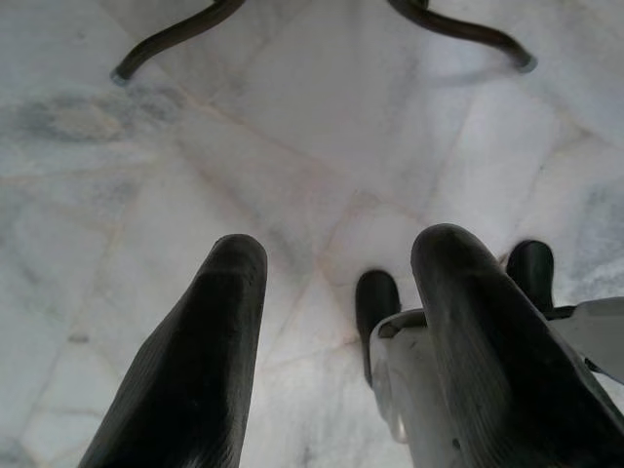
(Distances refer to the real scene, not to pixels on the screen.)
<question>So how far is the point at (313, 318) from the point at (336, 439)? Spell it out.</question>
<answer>twenty centimetres</answer>
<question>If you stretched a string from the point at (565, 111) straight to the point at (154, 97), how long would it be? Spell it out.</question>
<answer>sixty-four centimetres</answer>
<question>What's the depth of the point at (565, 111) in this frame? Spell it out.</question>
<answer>sixty-two centimetres</answer>
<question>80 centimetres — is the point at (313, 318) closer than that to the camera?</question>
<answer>yes</answer>
